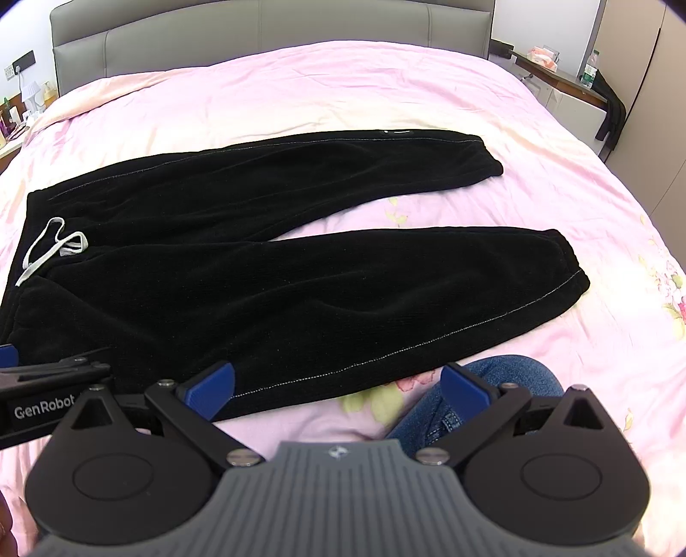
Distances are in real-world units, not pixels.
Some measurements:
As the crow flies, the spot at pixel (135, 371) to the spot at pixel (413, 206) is 443 mm.
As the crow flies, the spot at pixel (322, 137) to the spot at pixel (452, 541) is 608 mm.
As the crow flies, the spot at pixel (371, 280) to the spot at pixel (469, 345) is 133 mm.
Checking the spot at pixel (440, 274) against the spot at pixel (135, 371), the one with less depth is the spot at pixel (135, 371).
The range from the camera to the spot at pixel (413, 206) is 476 mm.
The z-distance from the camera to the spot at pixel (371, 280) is 357 mm.
